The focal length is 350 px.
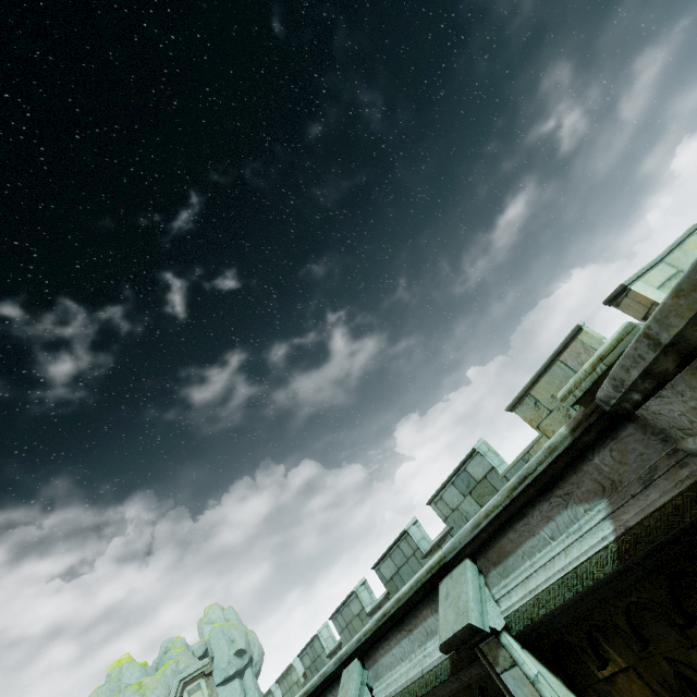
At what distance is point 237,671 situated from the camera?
1499 inches

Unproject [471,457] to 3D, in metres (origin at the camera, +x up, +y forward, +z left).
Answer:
(-2.68, 8.52, -3.00)

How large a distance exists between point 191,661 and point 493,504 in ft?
138

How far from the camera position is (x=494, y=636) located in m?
4.14

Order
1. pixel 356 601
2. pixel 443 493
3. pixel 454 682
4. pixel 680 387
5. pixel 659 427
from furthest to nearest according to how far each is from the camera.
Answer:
pixel 356 601 → pixel 443 493 → pixel 454 682 → pixel 659 427 → pixel 680 387

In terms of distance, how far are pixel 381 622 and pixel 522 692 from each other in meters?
2.38

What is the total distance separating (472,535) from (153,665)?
46806mm

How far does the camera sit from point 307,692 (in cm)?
747

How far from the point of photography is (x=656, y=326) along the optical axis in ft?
6.53

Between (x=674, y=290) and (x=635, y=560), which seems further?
(x=635, y=560)

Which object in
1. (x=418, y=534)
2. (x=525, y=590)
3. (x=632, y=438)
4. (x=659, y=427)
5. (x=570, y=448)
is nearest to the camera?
(x=659, y=427)

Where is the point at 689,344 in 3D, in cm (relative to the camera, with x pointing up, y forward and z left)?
(2, 198, -194)

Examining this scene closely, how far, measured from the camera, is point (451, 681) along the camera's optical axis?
4.82 meters

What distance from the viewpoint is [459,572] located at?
4.62m

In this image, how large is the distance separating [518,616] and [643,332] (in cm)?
373

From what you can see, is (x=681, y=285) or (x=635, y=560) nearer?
(x=681, y=285)

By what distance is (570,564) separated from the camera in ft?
12.0

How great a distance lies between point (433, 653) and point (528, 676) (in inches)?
65.3

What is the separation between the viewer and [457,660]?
4641 mm

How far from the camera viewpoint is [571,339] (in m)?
6.86

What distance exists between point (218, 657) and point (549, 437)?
4886cm

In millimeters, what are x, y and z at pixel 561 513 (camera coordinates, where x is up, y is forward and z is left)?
(-1823, 3852, -2353)

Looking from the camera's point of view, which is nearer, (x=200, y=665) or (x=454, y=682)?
(x=454, y=682)
